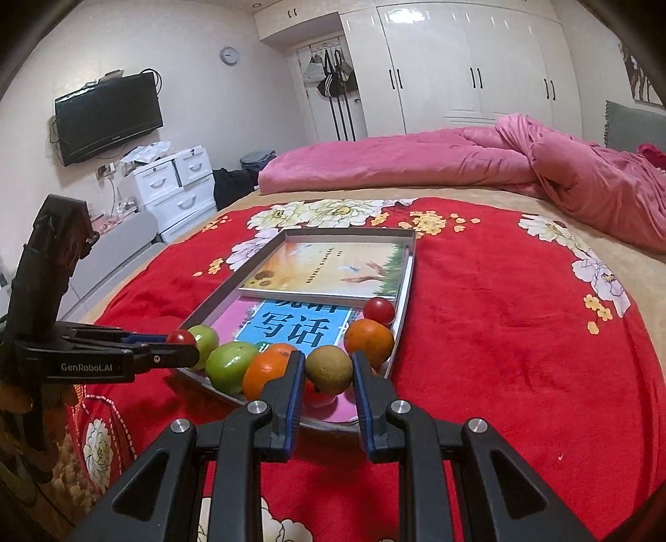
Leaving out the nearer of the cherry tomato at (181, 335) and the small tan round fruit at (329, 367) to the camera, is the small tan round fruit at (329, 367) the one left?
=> No.
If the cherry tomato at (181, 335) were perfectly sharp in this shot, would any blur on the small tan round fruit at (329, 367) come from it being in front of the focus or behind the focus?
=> In front of the focus.
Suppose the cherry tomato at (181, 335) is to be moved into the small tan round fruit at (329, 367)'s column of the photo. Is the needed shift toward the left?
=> No.
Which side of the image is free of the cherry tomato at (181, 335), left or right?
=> Right.
